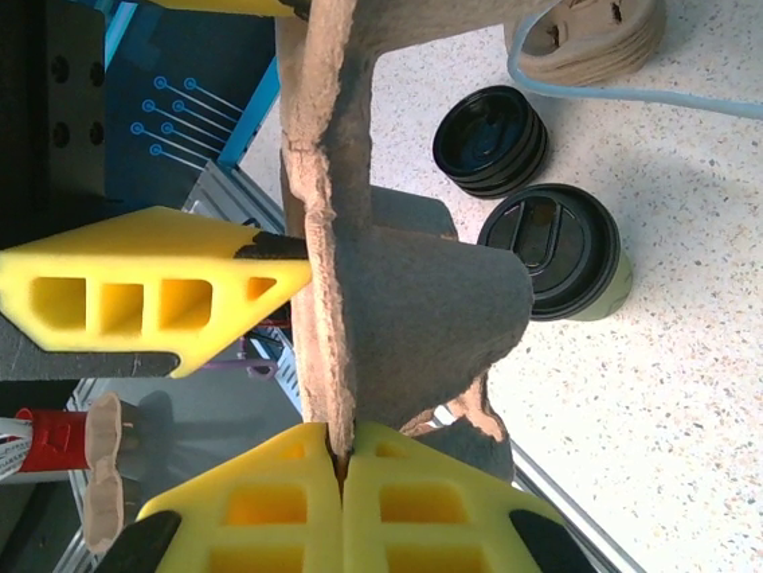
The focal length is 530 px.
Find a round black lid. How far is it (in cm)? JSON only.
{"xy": [484, 128], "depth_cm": 46.5}
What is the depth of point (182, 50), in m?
0.725
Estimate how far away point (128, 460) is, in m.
0.794
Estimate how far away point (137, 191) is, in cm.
79.7
